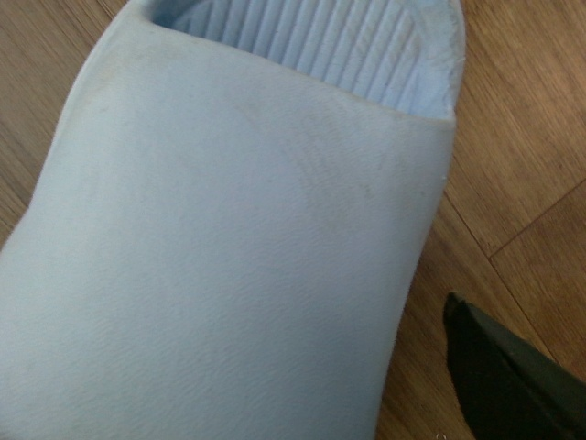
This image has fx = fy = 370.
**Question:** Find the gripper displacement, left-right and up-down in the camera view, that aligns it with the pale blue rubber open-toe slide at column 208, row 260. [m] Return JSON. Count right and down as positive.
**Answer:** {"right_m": -0.023, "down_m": -0.033}

